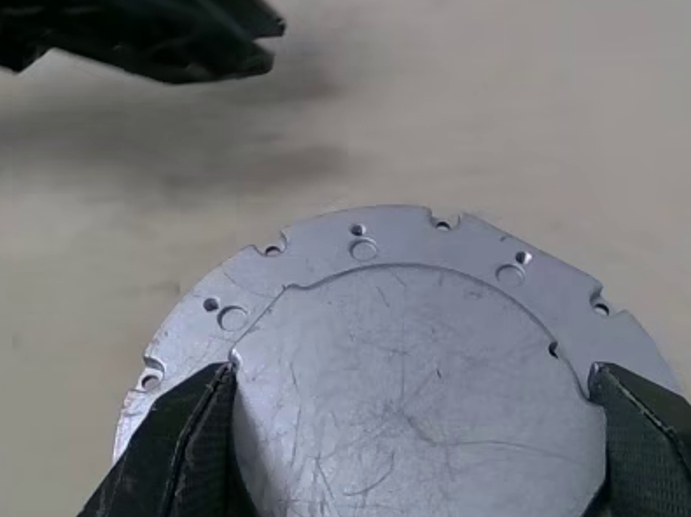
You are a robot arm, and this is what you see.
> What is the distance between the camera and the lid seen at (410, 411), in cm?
I'd say 9.9 cm.
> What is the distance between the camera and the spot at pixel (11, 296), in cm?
I'd say 19.9 cm.
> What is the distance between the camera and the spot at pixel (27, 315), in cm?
I'd say 19.3 cm.
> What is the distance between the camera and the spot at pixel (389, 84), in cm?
I'd say 25.3 cm.
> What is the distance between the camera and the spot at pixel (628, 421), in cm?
I'd say 9.1 cm.
